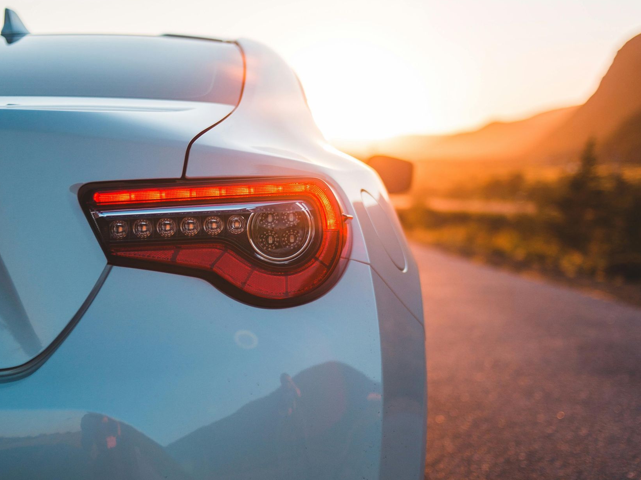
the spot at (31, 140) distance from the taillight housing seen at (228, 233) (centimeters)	32
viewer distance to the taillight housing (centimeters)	121
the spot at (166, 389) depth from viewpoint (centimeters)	116
